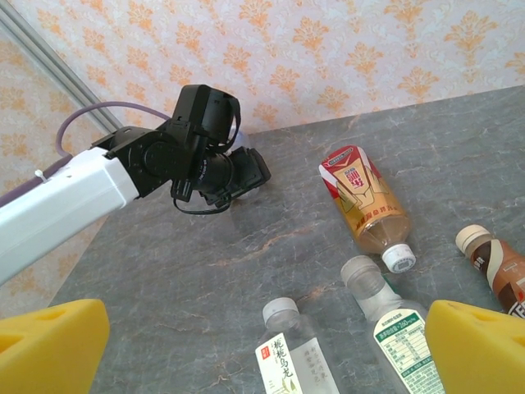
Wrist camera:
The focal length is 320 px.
Would the gripper be moving away from the white cap at pixel (398, 258) if it shifted to the right? Format: JSON

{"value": false}

Relative to the white cap at pixel (398, 258), tell me if the brown-orange bottle at pixel (490, 254) is right or left in the image. Format: JSON

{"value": "right"}

If the gripper travels 70mm the way it's pointing, do its fingertips stop short of the point level with the brown-orange bottle at pixel (490, 254)? Format: JSON

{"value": true}

